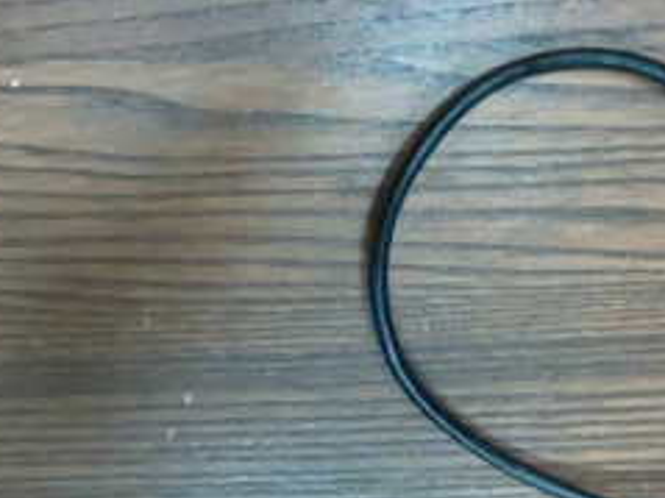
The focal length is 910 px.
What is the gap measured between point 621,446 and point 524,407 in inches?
1.21

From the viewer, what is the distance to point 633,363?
241 millimetres

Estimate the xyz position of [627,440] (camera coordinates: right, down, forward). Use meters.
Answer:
(0.082, 0.053, 0.244)

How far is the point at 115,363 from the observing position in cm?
23.4

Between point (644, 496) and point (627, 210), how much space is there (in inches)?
3.21

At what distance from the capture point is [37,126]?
225 millimetres

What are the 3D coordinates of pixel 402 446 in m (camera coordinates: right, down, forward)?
(0.019, 0.054, 0.241)

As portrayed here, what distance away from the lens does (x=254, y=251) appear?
0.232 metres

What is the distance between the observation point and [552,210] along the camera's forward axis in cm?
23.4

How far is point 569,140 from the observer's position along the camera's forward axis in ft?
0.760

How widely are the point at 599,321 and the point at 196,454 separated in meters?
0.113

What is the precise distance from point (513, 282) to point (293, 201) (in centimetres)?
6.1

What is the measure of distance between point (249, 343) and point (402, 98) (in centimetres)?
7.3

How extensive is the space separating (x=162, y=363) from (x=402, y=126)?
0.282 ft

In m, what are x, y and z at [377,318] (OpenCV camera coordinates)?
(0.012, 0.018, 0.233)

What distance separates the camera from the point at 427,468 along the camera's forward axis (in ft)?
0.795

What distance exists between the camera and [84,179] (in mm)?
227

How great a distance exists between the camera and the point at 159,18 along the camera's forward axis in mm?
223
